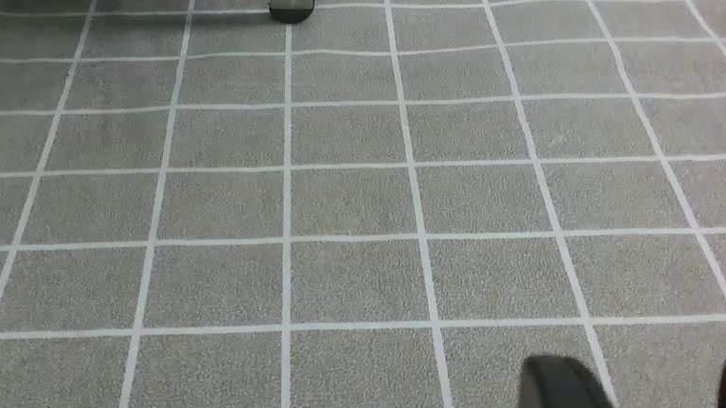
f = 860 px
In this picture, how far from the camera is the spot at pixel (133, 101)?
(1) 185 millimetres
(2) 358 millimetres
(2) 358 millimetres
Is the separation between the spot at pixel (429, 191) and the camera under 400 millimetres?
(1) No
(2) Yes
(2) Yes
The spot at pixel (190, 58) — depth?
(1) 162 millimetres
(2) 382 millimetres
(3) 249 millimetres
(2) 382 millimetres
what is distance of the spot at pixel (391, 211) to the camera
(1) 498 millimetres
(2) 306 millimetres
(2) 306 millimetres
How far off is the spot at pixel (455, 248) from whoever took this picture?
(1) 202 millimetres
(2) 291 millimetres
(2) 291 millimetres
camera to the spot at pixel (586, 170) distance pls
(1) 162 millimetres
(2) 321 millimetres
(2) 321 millimetres
